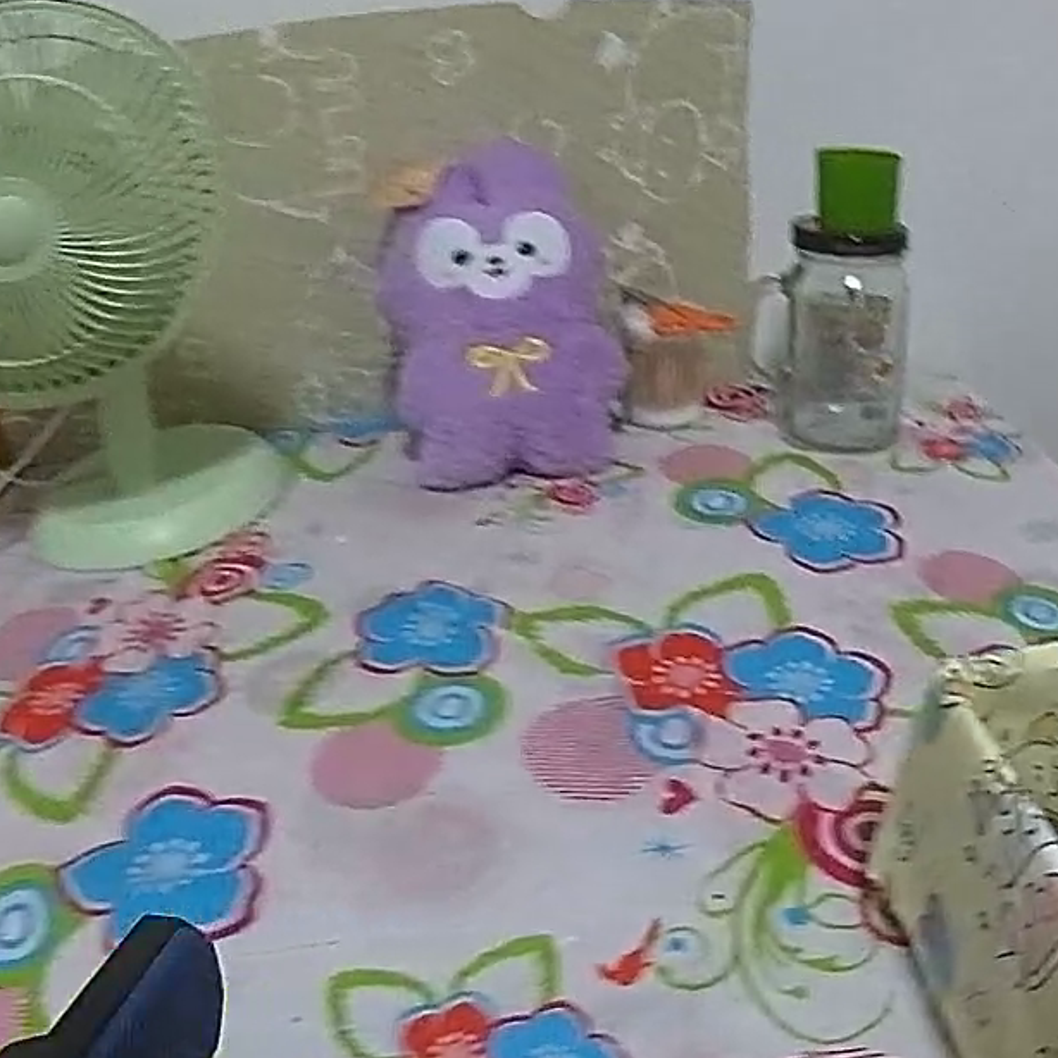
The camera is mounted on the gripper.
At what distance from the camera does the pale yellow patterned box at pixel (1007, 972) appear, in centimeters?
24.3 centimeters
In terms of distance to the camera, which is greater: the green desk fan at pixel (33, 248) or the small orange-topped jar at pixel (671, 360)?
the small orange-topped jar
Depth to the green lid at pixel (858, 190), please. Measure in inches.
22.6 inches
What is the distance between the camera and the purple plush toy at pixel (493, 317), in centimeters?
59.4 centimeters
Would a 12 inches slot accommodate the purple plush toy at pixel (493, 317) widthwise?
yep
